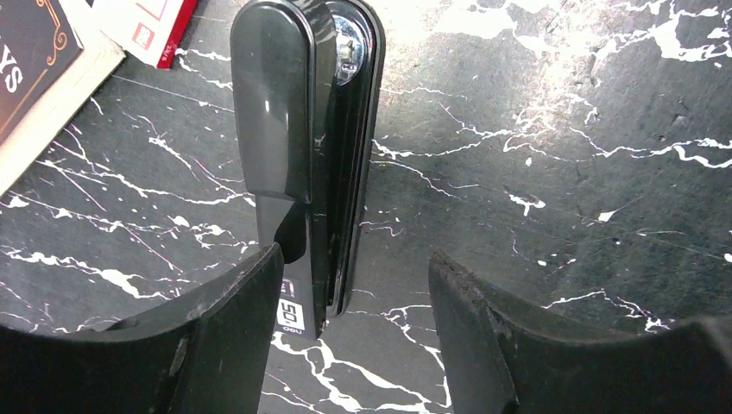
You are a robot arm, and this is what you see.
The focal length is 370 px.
Identify the one closer to the camera: the spot at pixel (577, 48) or the spot at pixel (229, 230). Answer: spot at pixel (577, 48)
Identify the one closer to the camera: the spot at pixel (622, 323) or the spot at pixel (232, 353). Answer: spot at pixel (232, 353)
Identify the one closer to the camera: the spot at pixel (536, 303) or the spot at pixel (172, 366). Answer: spot at pixel (172, 366)
Depth reading at the spot at pixel (162, 30), in cm? Leave out the unit. Answer: 17.0
How long would a straight line from the spot at pixel (229, 230) to the spot at pixel (232, 353) be, in cm? Leave out the unit. Answer: 12.4
